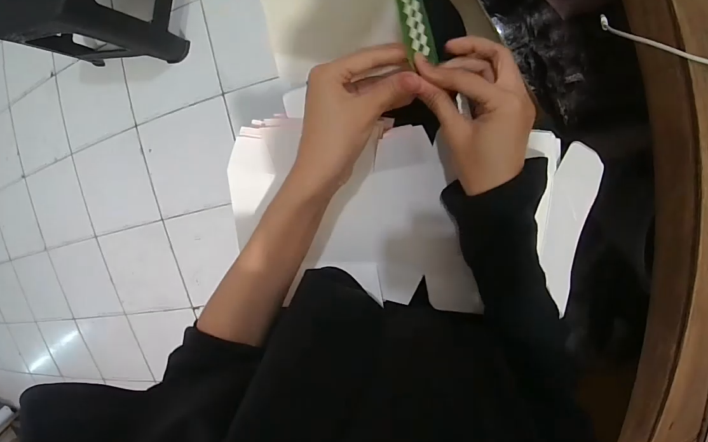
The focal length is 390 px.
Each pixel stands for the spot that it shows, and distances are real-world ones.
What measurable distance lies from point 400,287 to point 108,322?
4.204 ft

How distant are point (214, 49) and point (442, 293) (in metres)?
0.909

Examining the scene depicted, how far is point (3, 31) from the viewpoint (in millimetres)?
492

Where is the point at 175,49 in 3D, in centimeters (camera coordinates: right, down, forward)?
(-47.2, -47.7, 90.6)

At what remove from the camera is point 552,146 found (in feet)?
0.907

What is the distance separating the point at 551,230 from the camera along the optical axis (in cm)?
30.7

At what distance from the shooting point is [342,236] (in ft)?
1.200

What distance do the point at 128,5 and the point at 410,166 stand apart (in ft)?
3.543

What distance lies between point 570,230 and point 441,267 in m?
0.127

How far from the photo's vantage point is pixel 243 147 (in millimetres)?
338

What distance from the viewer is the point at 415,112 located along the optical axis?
0.308 metres

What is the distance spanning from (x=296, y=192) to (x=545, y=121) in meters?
0.496

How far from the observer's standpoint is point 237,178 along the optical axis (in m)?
0.346

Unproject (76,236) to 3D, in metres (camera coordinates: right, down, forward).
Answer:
(-0.974, 0.048, 1.121)

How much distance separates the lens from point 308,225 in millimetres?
281

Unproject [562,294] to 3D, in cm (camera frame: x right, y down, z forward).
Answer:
(19.5, 6.5, 32.0)

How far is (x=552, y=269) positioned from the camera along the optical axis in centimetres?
31.8
